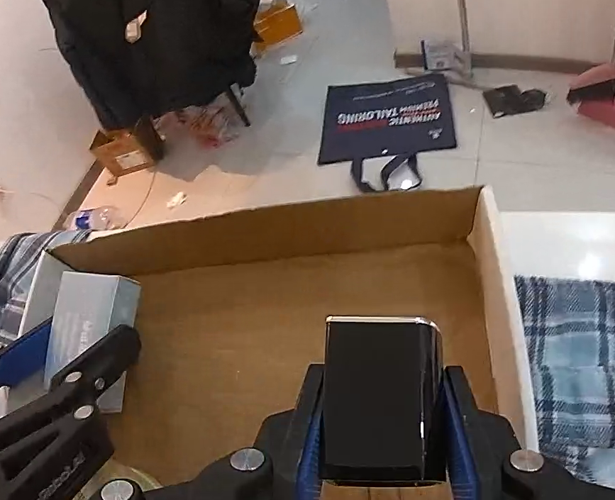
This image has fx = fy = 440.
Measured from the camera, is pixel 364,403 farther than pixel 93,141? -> No.
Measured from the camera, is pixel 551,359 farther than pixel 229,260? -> No.
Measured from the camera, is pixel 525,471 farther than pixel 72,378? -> No.
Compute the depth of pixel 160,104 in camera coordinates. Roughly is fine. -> Around 129cm.
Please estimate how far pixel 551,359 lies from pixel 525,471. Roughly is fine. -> Around 11cm.
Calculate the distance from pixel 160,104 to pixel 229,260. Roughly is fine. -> Around 125cm.
